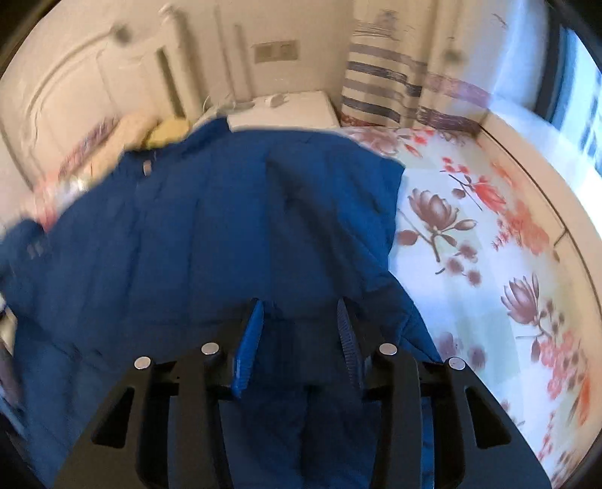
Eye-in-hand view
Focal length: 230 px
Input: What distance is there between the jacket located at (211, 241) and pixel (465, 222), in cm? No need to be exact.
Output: 23 centimeters
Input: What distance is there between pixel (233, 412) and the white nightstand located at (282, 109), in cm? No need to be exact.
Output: 84 centimeters
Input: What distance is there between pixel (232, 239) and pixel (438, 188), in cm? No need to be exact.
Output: 21 centimeters
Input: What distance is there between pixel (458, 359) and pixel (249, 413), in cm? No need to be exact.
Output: 10 centimeters
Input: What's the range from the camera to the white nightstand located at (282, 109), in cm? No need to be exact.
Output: 71 centimeters
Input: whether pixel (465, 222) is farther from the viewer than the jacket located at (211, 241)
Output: Yes
